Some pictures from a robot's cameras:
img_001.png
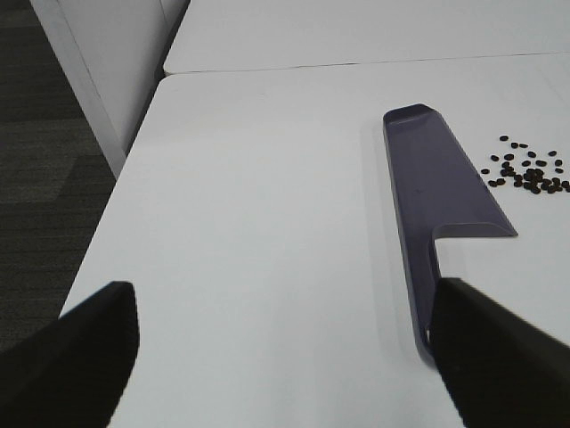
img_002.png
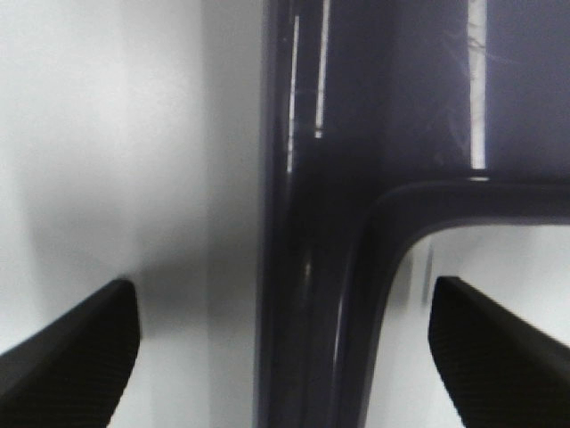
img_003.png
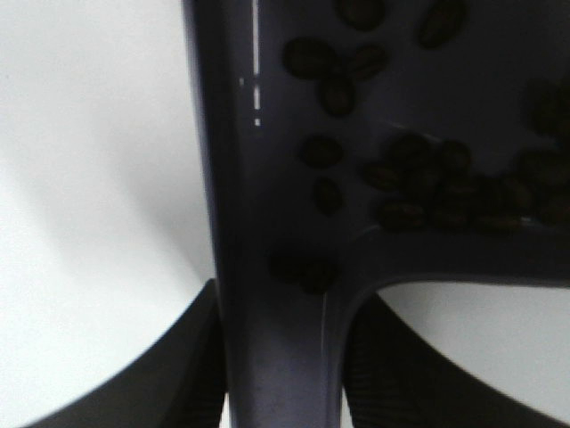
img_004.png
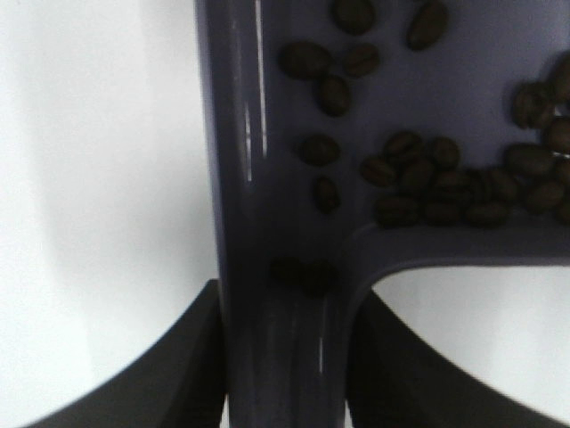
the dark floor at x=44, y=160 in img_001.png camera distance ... 1.559 meters.
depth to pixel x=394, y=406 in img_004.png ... 0.072 meters.
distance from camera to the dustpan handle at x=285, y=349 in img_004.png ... 0.136 meters.
